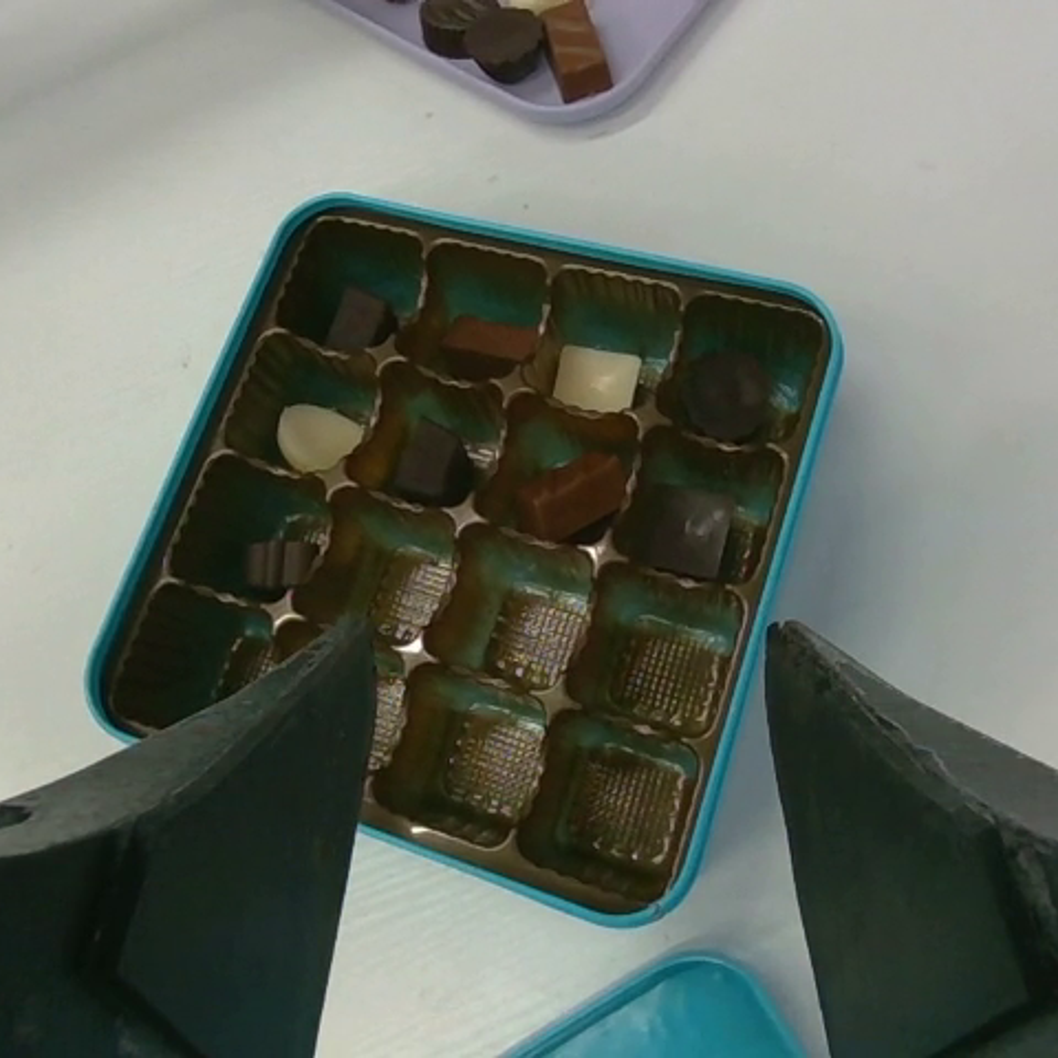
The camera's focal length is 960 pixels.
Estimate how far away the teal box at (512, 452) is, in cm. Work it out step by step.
Actual span ~ 18.2 cm
Endpoints: (368, 829), (593, 245)
Span in pixels = sqrt((593 - 368)**2 + (829 - 245)**2) = 626 px
Depth = focal length * actual span / span in pixels = 960 * 18.2 / 626 = 27.9 cm
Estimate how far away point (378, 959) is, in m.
0.295
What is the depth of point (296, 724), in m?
0.106
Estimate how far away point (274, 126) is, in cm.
39.2
